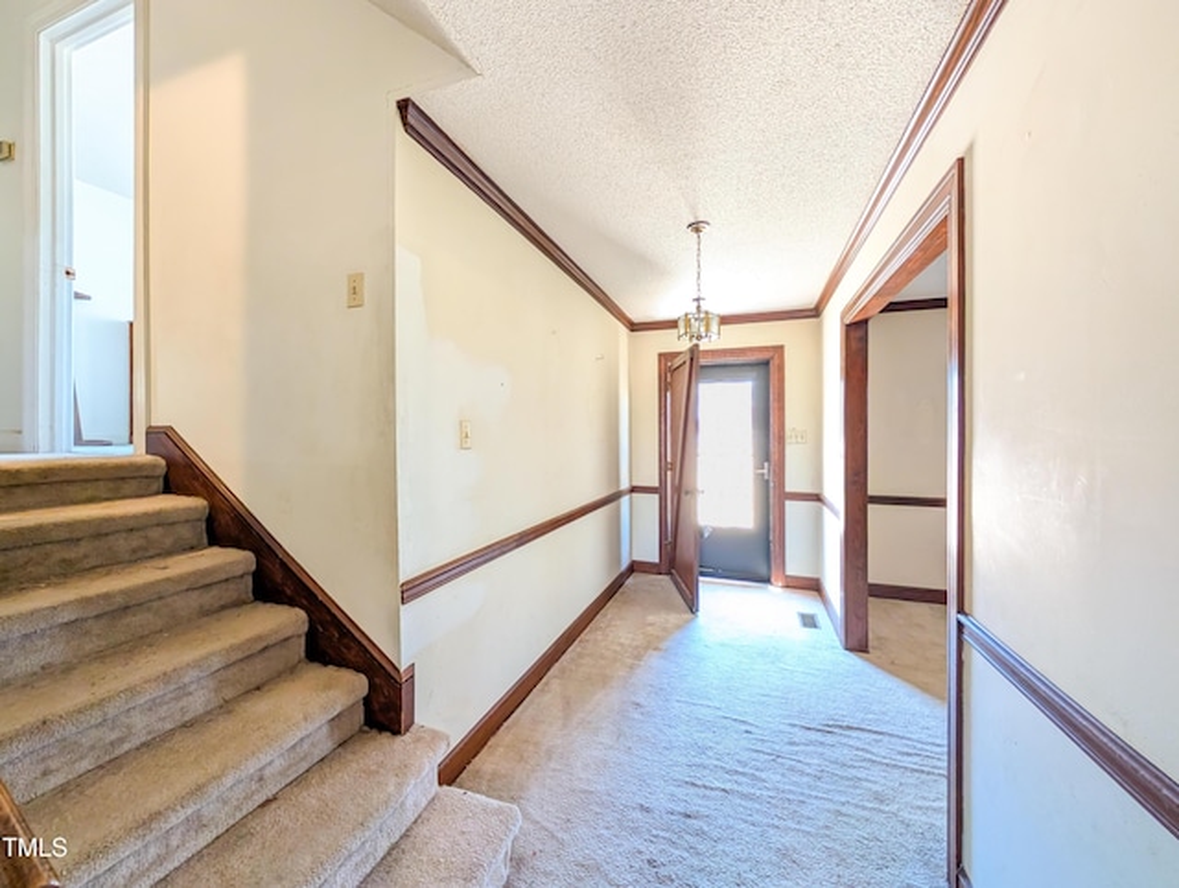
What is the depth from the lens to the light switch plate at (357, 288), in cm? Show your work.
Edge pixels: (355, 272), (355, 308)
Actual span parallel to the image plane ≈ 11.8 cm
Span in pixels = 308 − 272 = 36 px
Focal length ≈ 470 px
Distance = focal length × actual span ÷ span in pixels = 470 × 11.8 ÷ 36 = 154.1 cm
